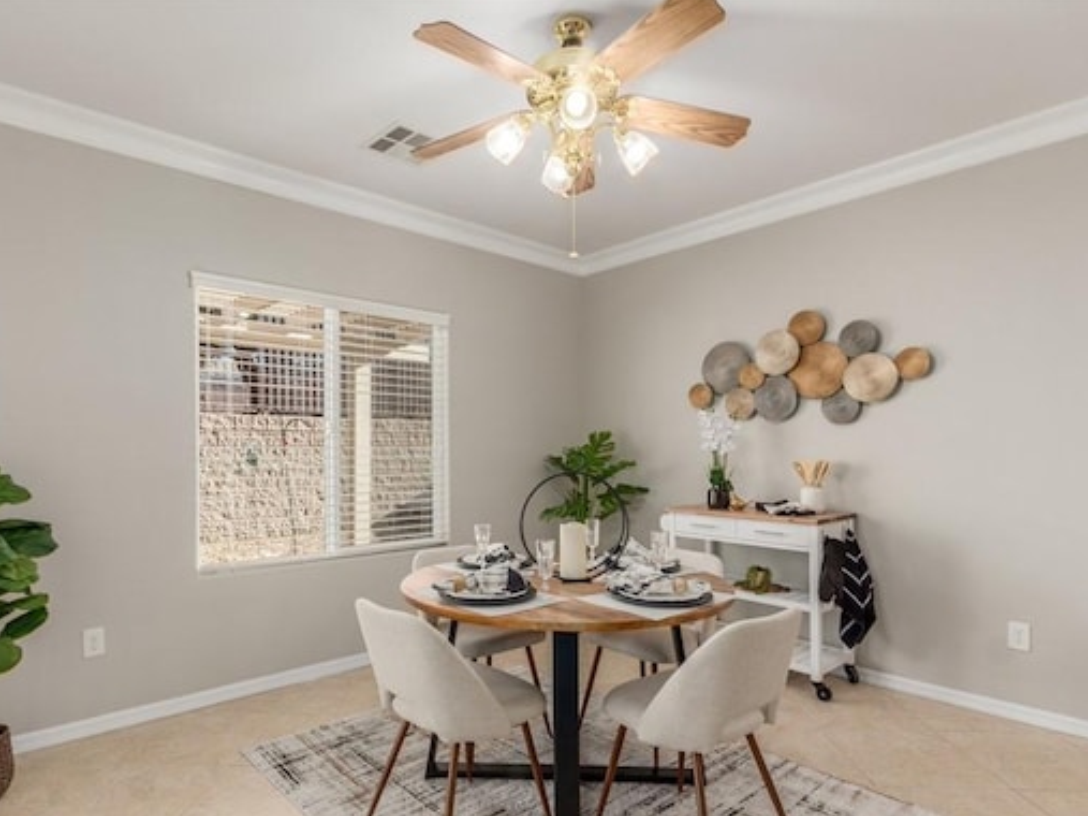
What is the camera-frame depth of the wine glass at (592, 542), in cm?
260.4
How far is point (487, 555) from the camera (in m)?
2.449
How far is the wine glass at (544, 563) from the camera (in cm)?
234.8
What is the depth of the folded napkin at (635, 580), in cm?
210.2
